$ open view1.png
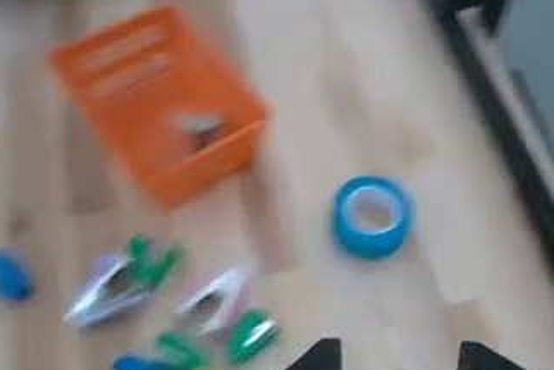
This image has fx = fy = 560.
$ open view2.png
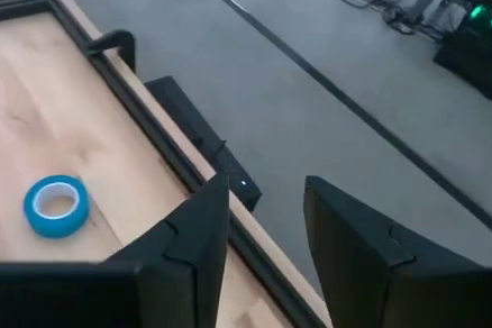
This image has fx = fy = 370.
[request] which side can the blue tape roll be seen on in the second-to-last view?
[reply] right
